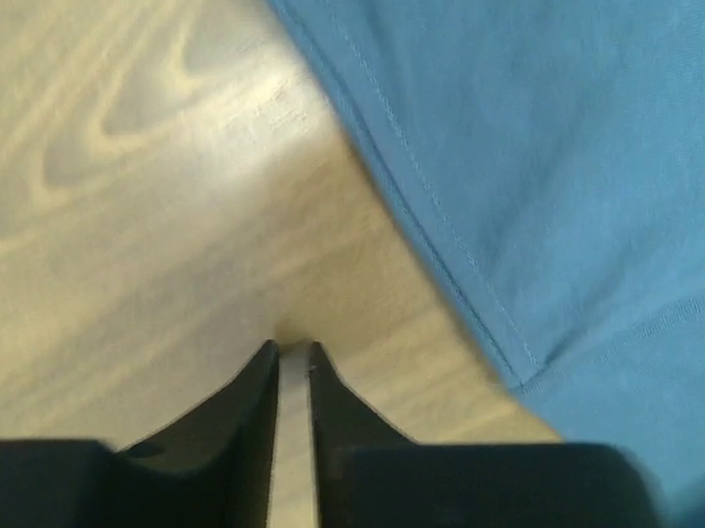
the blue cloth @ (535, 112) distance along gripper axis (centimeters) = 2.9
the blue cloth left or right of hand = right
